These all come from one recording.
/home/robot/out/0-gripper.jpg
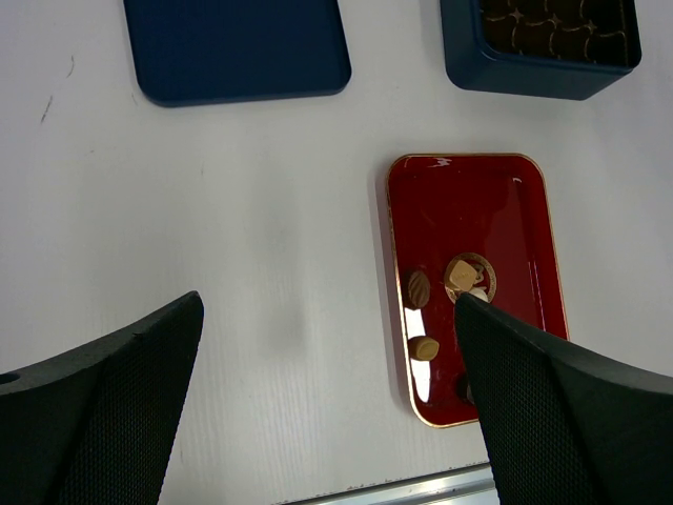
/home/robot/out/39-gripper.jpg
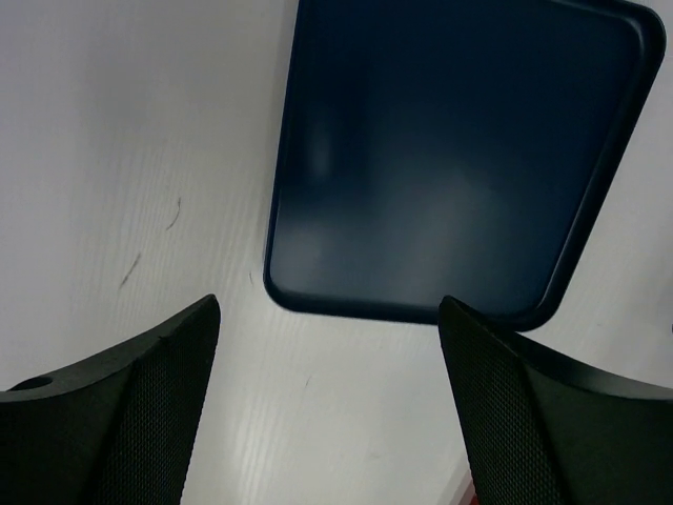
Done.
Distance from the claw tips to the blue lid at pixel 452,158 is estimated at 128 mm.
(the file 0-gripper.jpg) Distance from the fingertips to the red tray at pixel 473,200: 294 mm.
